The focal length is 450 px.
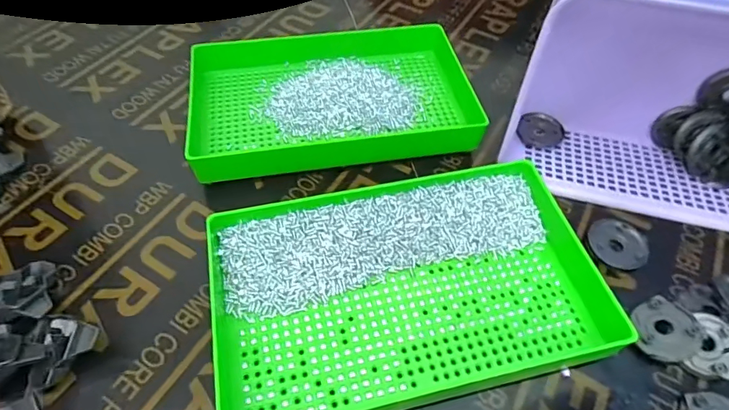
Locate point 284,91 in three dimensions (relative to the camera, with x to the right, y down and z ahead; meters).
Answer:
(-0.074, -0.105, 0.420)

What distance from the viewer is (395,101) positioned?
411 millimetres

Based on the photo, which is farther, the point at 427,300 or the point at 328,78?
the point at 328,78

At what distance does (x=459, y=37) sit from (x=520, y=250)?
0.288 metres

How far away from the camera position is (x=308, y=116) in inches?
15.73

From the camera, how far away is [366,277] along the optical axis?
31.2 cm

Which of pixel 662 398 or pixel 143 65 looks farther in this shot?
pixel 143 65

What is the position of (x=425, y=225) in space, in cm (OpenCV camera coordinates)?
(4.4, 1.5, 32.8)

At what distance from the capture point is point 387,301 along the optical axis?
0.305 metres

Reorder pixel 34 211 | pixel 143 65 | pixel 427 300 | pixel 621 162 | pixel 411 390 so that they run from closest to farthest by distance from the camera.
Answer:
1. pixel 411 390
2. pixel 427 300
3. pixel 34 211
4. pixel 621 162
5. pixel 143 65

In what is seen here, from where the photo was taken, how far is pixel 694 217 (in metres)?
0.363

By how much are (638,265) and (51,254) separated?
433mm

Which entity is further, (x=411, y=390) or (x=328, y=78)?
(x=328, y=78)

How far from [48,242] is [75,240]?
1.9cm

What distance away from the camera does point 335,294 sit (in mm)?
306

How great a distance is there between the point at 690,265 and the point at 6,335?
47.7cm

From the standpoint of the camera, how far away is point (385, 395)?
271 mm

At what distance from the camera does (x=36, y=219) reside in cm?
35.0

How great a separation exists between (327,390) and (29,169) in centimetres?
31.3

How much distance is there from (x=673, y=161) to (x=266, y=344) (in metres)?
0.371

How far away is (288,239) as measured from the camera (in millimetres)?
316

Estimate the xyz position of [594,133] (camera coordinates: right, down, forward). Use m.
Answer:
(0.211, -0.065, 0.416)

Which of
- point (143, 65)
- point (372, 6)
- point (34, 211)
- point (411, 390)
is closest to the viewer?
point (411, 390)
